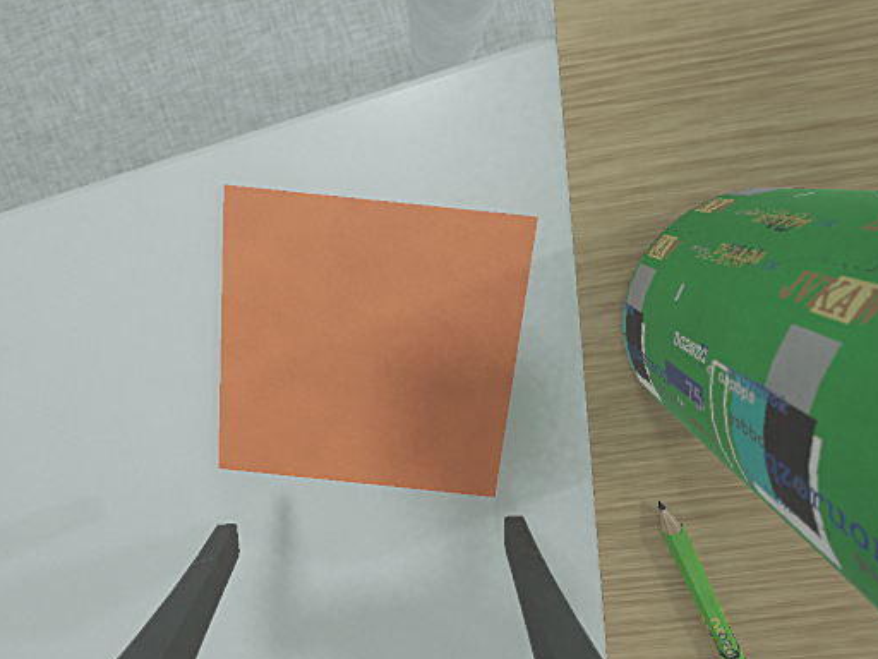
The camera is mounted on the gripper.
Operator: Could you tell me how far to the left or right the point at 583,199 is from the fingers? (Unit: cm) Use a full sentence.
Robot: Relative to the jaws, the side-to-side position of the point at 583,199 is 6.2 cm right.
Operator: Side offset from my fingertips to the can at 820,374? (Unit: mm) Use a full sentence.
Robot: To be in line with the can at 820,374, the fingertips should slide 73 mm right.
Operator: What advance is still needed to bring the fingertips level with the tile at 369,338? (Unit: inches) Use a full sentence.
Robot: Looking down the gripper's axis, the fingertips are behind the tile at 369,338 by 1.9 in.
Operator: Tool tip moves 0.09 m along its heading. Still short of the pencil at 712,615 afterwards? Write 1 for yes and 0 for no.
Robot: 0
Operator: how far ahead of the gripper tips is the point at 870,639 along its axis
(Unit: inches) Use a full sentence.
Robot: The approach-axis offset between the TCP and the point at 870,639 is 1.9 in.
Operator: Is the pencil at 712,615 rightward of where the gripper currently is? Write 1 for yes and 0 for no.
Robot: 1
